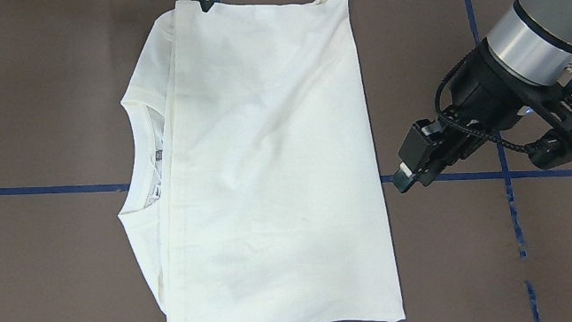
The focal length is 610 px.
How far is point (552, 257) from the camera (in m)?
0.812
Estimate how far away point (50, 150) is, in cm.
84.5
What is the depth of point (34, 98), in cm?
87.6
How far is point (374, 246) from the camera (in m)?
0.788
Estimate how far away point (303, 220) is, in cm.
81.0
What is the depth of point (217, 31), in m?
0.919
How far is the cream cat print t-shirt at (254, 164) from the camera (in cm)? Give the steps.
Physical size ≈ 34.1 cm
Edges: (132, 185), (377, 144)
Apparent size = √((377 − 132)² + (185 − 144)²) = 248 px
Depth = focal length × physical size ÷ apparent size = 610 × 34.1 ÷ 248 = 83.9 cm
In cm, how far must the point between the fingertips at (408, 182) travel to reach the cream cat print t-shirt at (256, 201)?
22.3
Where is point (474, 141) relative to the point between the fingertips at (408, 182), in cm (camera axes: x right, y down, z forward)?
5.3, -4.9, -5.6
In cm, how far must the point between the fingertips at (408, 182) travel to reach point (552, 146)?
19.5
